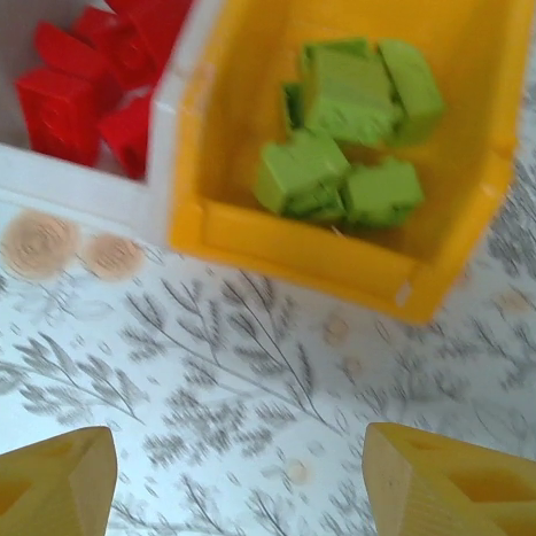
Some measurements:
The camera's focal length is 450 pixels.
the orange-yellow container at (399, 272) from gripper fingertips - 12 cm.
